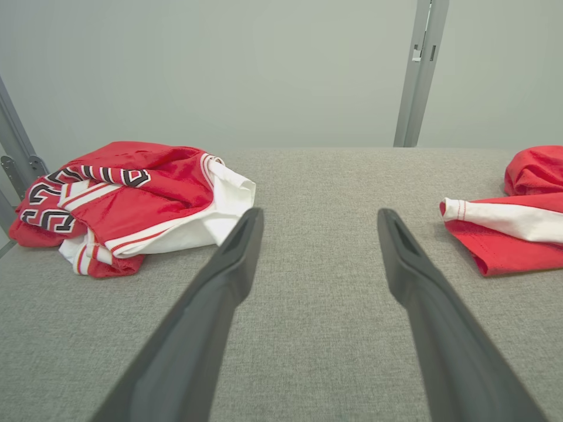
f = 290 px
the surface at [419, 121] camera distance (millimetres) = 732
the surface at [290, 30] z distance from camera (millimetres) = 619
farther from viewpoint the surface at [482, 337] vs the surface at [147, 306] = surface at [147, 306]
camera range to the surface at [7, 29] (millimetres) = 620
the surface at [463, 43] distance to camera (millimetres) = 623
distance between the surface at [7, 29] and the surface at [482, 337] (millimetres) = 943
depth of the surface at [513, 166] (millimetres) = 300
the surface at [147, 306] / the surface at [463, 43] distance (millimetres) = 821
